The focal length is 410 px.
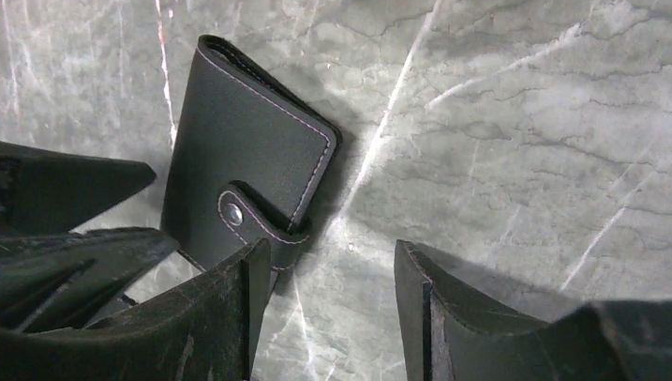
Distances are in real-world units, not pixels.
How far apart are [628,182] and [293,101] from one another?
0.375ft

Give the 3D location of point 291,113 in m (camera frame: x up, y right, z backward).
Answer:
(0.027, -0.016, -0.146)

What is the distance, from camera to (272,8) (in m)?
0.157

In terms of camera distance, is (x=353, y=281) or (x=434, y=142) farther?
(x=353, y=281)

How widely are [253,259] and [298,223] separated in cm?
3.9

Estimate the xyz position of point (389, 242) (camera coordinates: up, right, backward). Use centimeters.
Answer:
(-2.0, 2.1, -15.6)

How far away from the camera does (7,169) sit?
191 millimetres

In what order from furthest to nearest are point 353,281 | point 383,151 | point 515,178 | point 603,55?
point 353,281, point 383,151, point 515,178, point 603,55

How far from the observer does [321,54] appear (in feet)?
0.493

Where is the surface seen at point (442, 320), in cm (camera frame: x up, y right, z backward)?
(-2.4, 2.0, -7.4)

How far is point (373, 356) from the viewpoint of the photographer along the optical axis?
7.00 inches

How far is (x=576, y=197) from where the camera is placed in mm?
114

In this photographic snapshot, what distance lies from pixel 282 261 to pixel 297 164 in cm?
4.2

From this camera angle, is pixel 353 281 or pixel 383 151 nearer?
pixel 383 151

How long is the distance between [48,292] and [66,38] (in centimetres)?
16.3

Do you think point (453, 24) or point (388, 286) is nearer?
point (453, 24)

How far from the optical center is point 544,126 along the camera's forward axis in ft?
0.375

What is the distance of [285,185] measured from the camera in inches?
6.26

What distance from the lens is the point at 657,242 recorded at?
4.17 inches

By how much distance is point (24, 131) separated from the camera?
0.324 meters

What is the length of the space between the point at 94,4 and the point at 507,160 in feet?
0.743

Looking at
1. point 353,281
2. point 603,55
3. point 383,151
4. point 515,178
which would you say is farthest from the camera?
point 353,281
